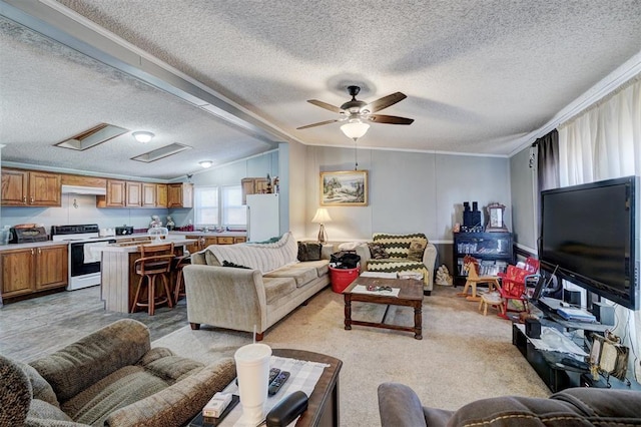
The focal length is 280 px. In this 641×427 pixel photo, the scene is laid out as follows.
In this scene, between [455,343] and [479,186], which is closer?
[455,343]

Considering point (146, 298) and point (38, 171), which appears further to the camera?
point (38, 171)

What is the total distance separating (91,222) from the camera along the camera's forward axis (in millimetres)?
5824

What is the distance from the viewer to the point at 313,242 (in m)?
5.30

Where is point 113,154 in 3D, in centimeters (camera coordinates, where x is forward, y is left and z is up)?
(505, 375, 106)

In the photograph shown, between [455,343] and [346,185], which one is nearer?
[455,343]

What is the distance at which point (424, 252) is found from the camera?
468 cm

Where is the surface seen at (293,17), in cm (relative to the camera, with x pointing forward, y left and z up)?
(188, 18, 132)

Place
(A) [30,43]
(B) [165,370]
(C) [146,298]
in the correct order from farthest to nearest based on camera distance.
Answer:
(C) [146,298] → (A) [30,43] → (B) [165,370]

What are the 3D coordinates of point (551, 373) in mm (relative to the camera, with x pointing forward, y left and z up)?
(2031, -1682, -1164)

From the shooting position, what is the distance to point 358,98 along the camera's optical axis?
3.22 metres

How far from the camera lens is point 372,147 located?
18.6 ft

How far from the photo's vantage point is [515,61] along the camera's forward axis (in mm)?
2168

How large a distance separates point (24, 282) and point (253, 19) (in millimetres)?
5465

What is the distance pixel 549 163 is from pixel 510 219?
208 cm

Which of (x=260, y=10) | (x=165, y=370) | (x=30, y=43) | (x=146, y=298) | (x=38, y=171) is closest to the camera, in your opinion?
(x=165, y=370)

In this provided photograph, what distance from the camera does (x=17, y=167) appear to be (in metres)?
4.54

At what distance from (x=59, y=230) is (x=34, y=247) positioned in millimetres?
620

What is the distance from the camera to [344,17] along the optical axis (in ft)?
6.05

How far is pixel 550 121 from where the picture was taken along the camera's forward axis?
3414mm

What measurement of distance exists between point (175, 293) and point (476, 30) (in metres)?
4.58

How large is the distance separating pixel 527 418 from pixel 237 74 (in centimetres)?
312

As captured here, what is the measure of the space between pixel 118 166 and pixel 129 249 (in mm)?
2918
